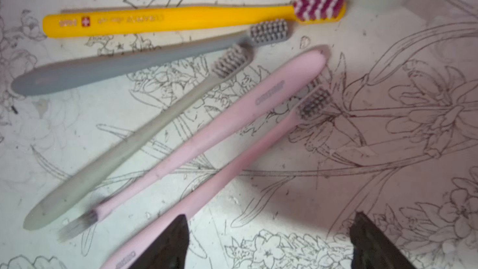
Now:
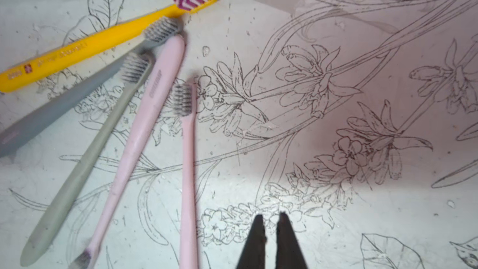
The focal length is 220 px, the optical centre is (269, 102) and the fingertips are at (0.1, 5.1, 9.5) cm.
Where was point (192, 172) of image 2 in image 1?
[255, 183]
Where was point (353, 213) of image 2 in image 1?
out of view
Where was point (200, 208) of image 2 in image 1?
[254, 227]
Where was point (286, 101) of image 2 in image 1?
[395, 127]
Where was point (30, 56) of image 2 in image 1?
[88, 4]
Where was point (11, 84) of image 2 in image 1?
[60, 32]
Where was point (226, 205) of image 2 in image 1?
[289, 231]
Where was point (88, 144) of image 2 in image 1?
[139, 120]
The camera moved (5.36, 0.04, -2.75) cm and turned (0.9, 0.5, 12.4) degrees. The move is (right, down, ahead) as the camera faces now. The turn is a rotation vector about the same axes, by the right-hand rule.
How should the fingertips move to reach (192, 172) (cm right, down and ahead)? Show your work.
Match in image 1: (255, 183)
Lens distortion: small
With the camera's turn undone = (255, 183) rotated by (-0.9, -0.5, -12.4) degrees = (271, 188)
Parallax in x = 271 − 192 = 79 px
Pixels from centre = 271 − 269 = 2 px
Depth = (focal length × move right − pixels from centre × move ahead) ÷ parallax = (220 × 5.36 − 2 × (-2.75)) ÷ 79 = (1179.2 − (-5.5)) ÷ 79 = 1184.7 ÷ 79 = 15.0 cm
Right of the camera ≈ -5.3 cm
Down from the camera ≈ 4.5 cm
Offset = (right, down, depth) − fingertips = (-5.3, 4.5, 15.0) − (0.1, 5.1, 9.5) = (-5.4, -0.6, 5.5) cm
Between the fingers? no
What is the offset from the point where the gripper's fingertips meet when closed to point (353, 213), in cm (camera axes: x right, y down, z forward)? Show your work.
Match in image 1: out of view, so can't triangulate
Depth ≈ 13.8 cm
Right of the camera ≈ 5.3 cm
Down from the camera ≈ 6.5 cm
Offset = (right, down, depth) − fingertips = (5.3, 6.5, 13.8) − (0.1, 5.1, 9.5) = (5.2, 1.4, 4.3) cm
Between the fingers? no
